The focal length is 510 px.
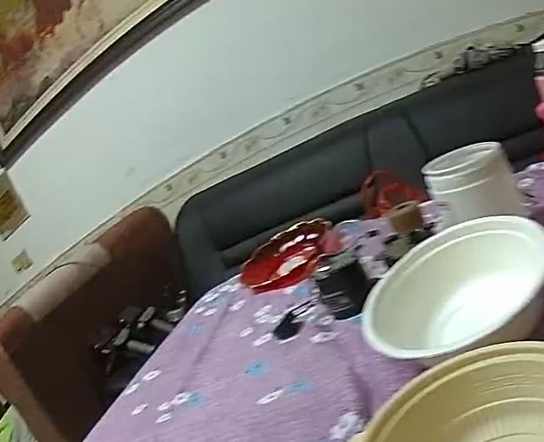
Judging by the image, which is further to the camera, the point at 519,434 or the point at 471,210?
the point at 471,210

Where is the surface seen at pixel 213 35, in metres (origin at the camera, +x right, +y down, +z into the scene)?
(-0.261, -0.722, 1.889)

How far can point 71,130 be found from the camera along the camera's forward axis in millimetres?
2235

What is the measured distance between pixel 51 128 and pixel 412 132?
1.677m

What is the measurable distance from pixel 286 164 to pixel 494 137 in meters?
0.690

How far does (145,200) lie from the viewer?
222.8cm

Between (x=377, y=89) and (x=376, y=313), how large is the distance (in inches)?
59.13

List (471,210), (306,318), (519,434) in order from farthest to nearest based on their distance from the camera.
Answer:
(306,318) → (471,210) → (519,434)

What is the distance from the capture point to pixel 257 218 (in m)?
1.771

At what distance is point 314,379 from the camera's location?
44.0 cm

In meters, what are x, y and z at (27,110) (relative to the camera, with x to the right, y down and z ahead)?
(-1.223, -0.601, 2.269)

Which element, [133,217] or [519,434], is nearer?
[519,434]

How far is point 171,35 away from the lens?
193.8 centimetres

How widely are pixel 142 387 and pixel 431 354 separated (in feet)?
1.581

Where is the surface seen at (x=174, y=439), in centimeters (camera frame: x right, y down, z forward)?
(-11.0, 21.5, 48.5)

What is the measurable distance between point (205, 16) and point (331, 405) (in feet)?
5.887

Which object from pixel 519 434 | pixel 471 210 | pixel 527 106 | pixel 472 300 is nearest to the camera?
pixel 519 434

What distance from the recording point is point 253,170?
73.04 inches

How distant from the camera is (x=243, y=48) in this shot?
1870 mm

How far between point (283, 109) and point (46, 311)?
1.078 meters

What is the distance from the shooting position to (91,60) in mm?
2076

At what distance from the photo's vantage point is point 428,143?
1.497 metres

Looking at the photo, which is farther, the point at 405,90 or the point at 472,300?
the point at 405,90
